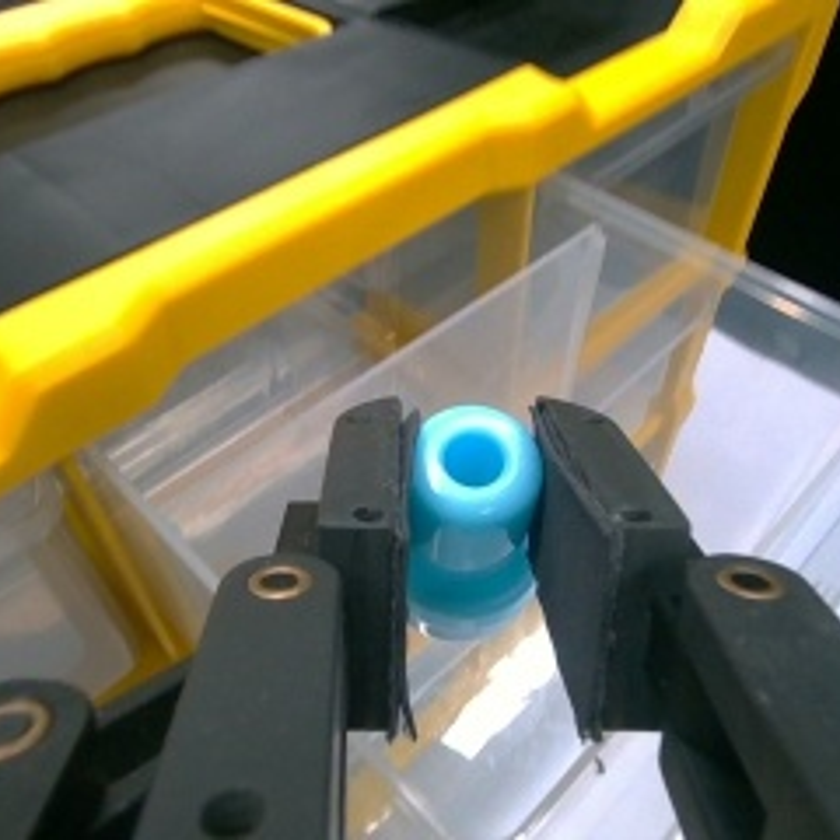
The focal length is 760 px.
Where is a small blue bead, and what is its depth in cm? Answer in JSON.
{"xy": [470, 509], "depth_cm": 9.4}
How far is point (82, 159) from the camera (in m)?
0.149
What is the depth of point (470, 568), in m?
0.098
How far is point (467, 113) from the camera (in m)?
0.155
